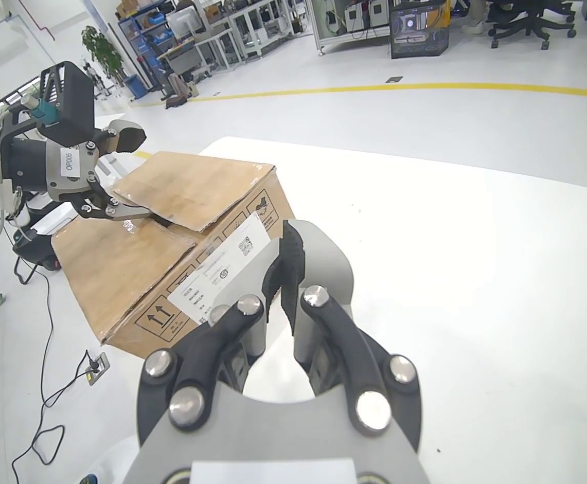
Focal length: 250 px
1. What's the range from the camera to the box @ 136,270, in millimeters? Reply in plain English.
From the viewpoint of this photo, the box @ 136,270 is 247mm away.
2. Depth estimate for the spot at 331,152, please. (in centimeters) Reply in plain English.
The spot at 331,152 is at a depth of 55.6cm.
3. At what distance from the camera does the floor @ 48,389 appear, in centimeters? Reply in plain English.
The floor @ 48,389 sits 111.2cm from the camera.
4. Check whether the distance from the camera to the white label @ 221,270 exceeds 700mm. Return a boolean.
False
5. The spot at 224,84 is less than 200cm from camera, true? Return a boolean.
False
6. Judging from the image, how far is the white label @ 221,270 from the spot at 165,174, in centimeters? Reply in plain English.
distance from the white label @ 221,270 to the spot at 165,174 is roughly 19.7cm
